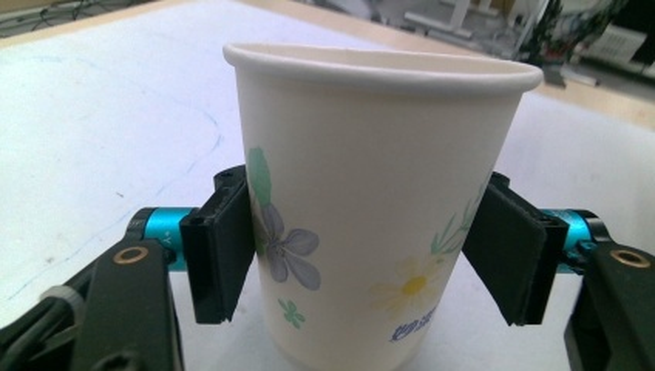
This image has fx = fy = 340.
<question>Which one's further back, the spot at (651, 246) or the paper cup at (371, 209)?</question>
<answer>The spot at (651, 246)</answer>
<question>Tell me the distance between the camera and the spot at (108, 197). Round it.</question>
<answer>16 cm</answer>
<question>Give me the depth of the spot at (592, 147). Round it.</question>
<answer>24 cm</answer>
<question>I'd like the distance from the camera to the spot at (451, 194). Round it.</question>
<answer>6 cm</answer>
<question>does the spot at (621, 125) sit closer to the lens than the spot at (526, 224) does
True or false?</question>
<answer>False</answer>
